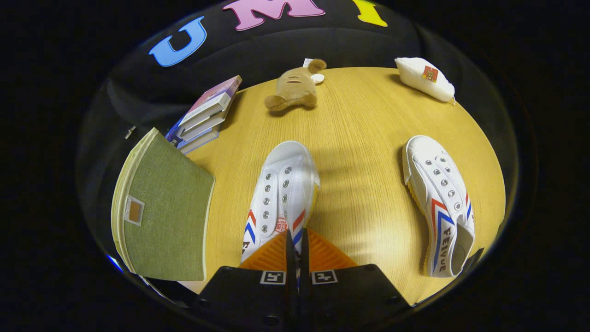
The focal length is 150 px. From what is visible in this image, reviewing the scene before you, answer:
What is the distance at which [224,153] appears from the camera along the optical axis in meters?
0.316

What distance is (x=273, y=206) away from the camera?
0.517 feet

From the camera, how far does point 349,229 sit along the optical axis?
167 mm

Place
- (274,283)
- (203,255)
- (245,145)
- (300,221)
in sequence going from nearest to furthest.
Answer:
(274,283), (300,221), (203,255), (245,145)

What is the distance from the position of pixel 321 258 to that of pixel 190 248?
0.229 m

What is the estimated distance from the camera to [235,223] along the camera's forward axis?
0.213m

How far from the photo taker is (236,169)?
0.276 meters

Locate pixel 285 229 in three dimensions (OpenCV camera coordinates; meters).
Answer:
(-0.013, 0.065, 0.140)

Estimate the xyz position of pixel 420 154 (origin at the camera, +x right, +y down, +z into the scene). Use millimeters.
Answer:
(155, -26, 146)

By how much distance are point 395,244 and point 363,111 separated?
28.2 cm

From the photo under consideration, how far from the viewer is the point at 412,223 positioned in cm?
14.2

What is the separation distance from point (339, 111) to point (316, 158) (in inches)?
5.71

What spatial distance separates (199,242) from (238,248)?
0.087 meters

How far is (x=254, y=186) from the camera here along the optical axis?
0.242 meters

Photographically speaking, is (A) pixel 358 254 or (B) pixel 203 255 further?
(B) pixel 203 255

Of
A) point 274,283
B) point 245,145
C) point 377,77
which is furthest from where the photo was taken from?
point 377,77

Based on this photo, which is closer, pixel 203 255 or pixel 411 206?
pixel 411 206

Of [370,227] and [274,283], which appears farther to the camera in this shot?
[370,227]

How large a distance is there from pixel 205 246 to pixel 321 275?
9.61 inches

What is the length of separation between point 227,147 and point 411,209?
382 millimetres

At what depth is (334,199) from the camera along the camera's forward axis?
0.637 feet

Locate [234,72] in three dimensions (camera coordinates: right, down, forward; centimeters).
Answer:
(-27.6, -49.6, 47.2)

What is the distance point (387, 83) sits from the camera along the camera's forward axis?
0.322 m
